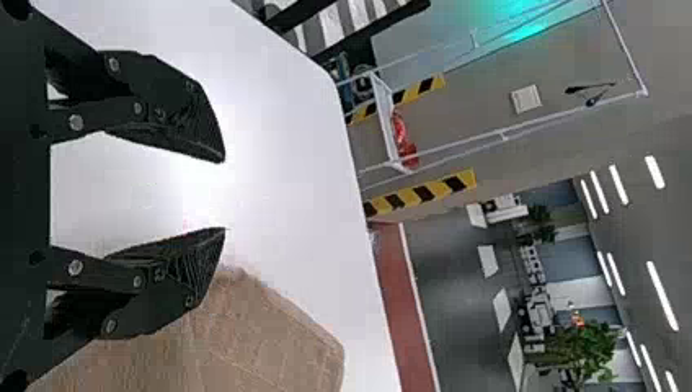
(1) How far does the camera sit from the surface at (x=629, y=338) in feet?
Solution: about 32.4 ft
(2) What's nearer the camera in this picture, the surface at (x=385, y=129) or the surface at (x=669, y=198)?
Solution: the surface at (x=385, y=129)
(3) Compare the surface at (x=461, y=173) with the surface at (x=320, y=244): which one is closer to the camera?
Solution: the surface at (x=320, y=244)
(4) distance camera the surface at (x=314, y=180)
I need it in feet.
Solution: about 1.5 ft
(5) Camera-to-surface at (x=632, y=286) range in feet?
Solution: about 27.8 ft
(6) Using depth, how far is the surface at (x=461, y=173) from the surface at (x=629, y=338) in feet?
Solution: about 37.9 ft
